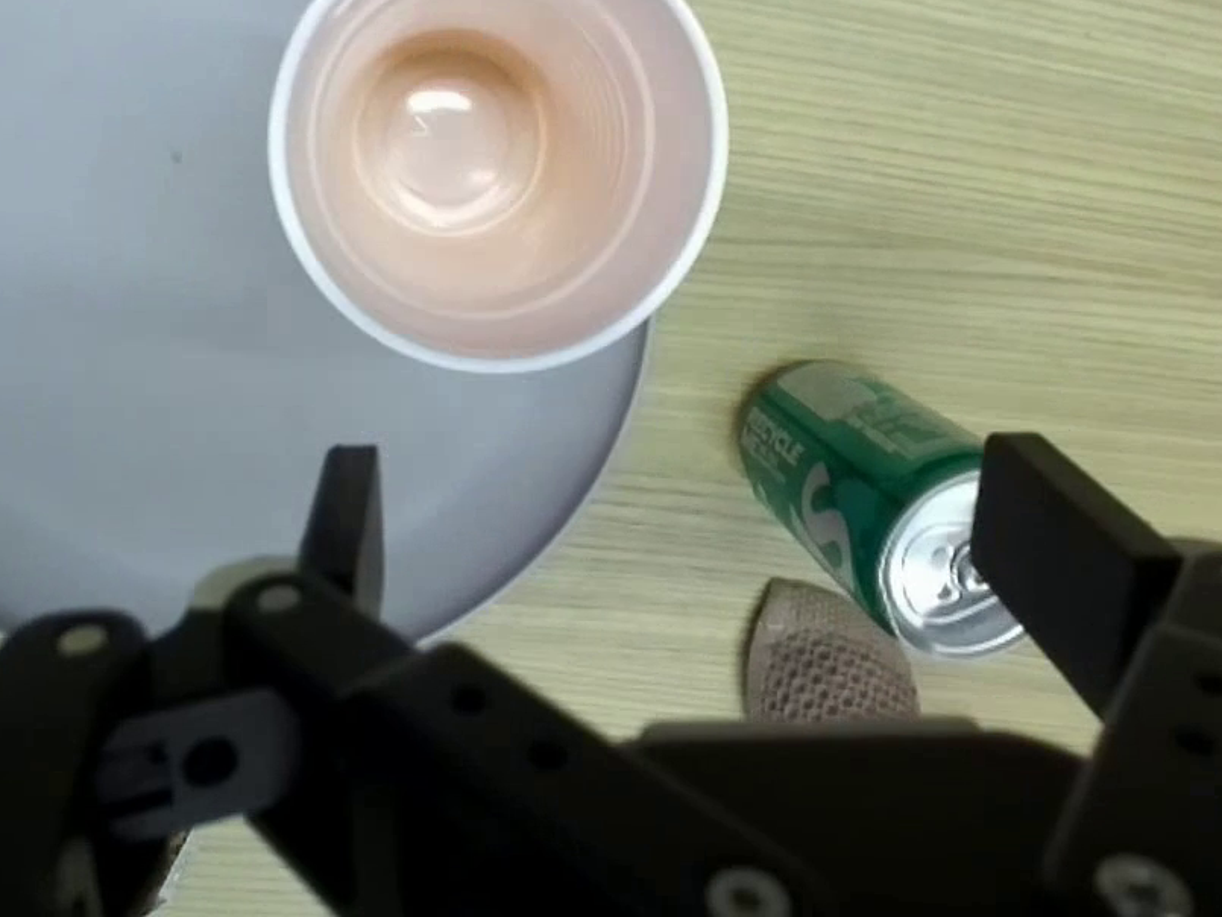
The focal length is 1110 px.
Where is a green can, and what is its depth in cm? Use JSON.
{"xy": [841, 477], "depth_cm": 30.2}
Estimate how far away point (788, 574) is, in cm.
39.7
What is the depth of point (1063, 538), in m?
0.14
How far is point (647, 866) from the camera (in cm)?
7.1
